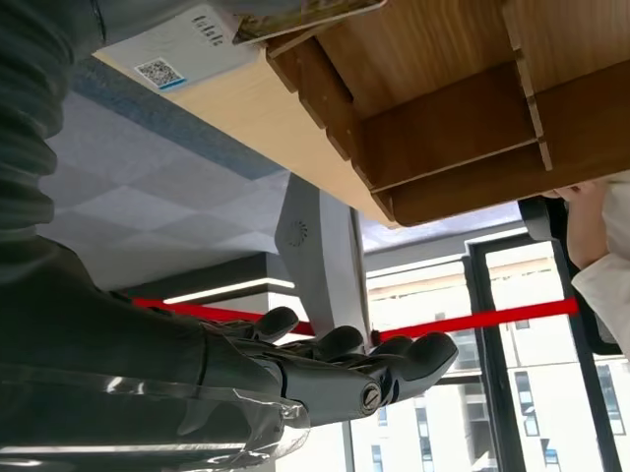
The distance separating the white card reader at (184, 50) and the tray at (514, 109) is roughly 19.3cm.
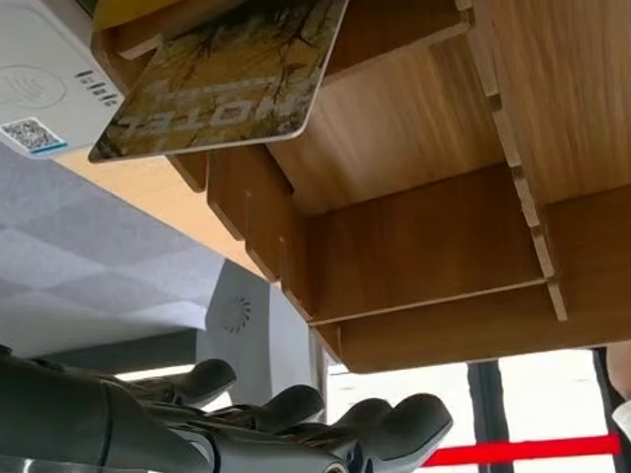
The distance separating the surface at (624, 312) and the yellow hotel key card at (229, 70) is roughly 16.3cm.
